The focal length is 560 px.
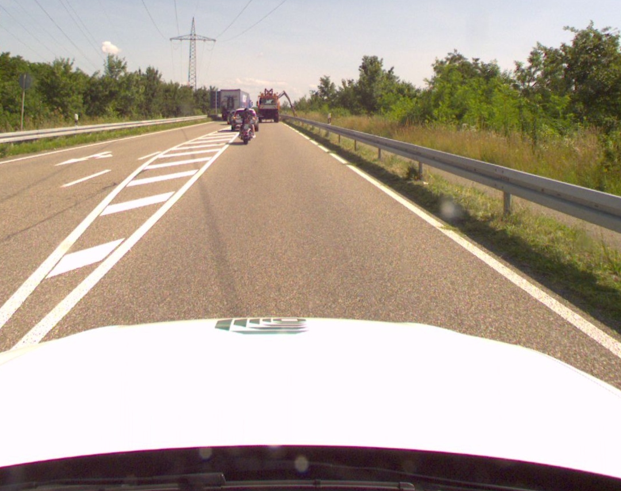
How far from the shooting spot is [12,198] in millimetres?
9286

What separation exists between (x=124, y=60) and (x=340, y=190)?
40.0 metres

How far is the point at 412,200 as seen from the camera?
9286 millimetres

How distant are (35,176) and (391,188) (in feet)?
26.1

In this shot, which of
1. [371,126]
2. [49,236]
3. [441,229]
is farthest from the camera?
[371,126]

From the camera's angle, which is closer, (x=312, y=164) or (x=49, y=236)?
(x=49, y=236)

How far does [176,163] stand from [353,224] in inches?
356

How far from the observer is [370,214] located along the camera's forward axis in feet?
26.5

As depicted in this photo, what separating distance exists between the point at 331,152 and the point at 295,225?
37.8 feet

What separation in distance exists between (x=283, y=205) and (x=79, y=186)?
4653mm

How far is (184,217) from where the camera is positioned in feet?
25.7

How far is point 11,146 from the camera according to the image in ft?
55.3

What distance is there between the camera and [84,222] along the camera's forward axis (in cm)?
740

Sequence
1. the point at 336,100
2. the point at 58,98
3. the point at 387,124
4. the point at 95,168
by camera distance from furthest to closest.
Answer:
1. the point at 336,100
2. the point at 58,98
3. the point at 387,124
4. the point at 95,168

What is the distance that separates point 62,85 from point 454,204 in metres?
37.7

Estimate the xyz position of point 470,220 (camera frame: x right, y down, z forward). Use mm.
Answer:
(1991, -353, 7458)

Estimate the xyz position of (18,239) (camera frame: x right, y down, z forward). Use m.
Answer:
(-3.49, -0.05, 6.48)

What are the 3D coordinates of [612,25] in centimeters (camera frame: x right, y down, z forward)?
(1467, -1056, 2721)

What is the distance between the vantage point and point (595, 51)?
2513cm

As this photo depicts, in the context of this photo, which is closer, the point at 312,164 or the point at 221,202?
the point at 221,202

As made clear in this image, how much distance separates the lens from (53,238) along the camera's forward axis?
6549mm

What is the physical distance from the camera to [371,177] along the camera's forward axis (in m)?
12.2

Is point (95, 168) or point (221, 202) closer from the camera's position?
point (221, 202)
